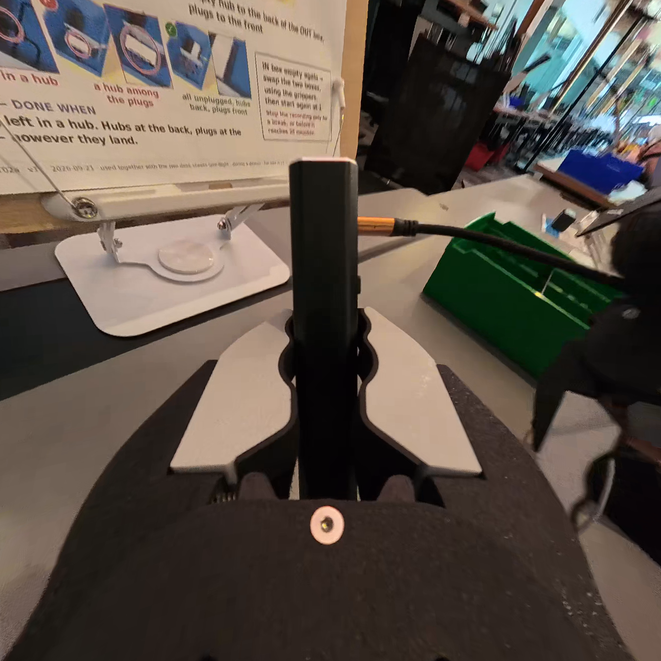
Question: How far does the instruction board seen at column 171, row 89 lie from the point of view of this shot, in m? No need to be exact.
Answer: 0.18 meters

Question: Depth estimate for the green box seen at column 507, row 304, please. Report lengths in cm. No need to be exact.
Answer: 37 centimeters

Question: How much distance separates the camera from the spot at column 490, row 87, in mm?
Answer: 1214 millimeters

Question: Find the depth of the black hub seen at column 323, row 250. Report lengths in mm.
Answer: 94 millimeters

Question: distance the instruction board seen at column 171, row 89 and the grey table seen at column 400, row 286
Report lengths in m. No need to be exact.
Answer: 0.36 meters

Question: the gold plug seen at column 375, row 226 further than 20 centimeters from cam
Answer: no

